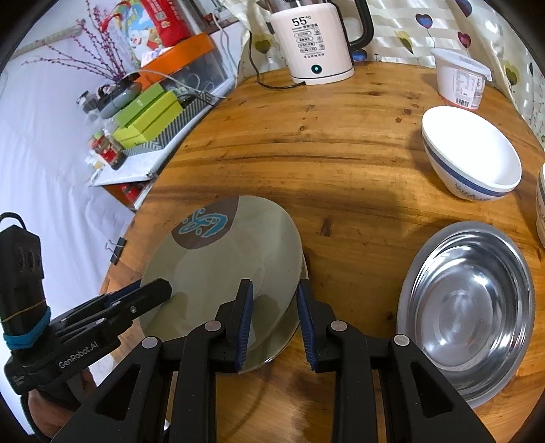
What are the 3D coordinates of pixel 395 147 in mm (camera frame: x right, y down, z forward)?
(145, -99, 201)

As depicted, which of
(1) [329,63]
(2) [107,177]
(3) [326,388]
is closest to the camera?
(3) [326,388]

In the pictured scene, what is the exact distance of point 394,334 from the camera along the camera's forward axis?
0.399 ft

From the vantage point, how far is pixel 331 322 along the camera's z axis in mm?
81

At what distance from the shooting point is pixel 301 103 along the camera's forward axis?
315mm

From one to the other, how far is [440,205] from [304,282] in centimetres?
15.6

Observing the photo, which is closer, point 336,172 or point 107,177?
point 336,172

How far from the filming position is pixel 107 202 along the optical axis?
0.852 meters

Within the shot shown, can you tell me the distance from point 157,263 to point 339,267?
16.5 centimetres

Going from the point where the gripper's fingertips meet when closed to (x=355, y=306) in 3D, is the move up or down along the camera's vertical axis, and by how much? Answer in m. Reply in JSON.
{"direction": "down", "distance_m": 0.020}

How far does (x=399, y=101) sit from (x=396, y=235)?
24.8 cm

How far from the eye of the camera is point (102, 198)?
82.3 centimetres

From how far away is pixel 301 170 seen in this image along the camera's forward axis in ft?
0.757

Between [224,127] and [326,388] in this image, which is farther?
[224,127]

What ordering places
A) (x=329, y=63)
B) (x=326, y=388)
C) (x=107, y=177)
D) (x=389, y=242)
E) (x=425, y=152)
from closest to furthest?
(x=326, y=388) < (x=389, y=242) < (x=425, y=152) < (x=329, y=63) < (x=107, y=177)

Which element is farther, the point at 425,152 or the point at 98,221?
the point at 98,221

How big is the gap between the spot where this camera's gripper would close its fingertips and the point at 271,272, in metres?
0.013

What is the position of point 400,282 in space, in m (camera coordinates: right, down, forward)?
(0.101, 0.039, 0.139)

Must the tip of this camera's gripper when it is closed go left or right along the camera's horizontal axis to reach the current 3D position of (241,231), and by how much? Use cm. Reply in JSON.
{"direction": "left", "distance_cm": 2.6}

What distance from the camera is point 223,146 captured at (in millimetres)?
323

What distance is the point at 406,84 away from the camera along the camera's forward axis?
26.4cm

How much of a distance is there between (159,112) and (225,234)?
47.4 centimetres

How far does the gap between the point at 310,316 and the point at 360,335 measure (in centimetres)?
2.4

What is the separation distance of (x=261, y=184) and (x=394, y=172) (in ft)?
0.497

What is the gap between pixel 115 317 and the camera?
0.325ft

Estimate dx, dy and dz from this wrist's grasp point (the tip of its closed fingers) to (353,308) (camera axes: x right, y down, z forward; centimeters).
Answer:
(6.1, 2.2, 1.5)

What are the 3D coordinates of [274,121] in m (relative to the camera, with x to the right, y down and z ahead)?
(0.003, -0.181, 0.309)
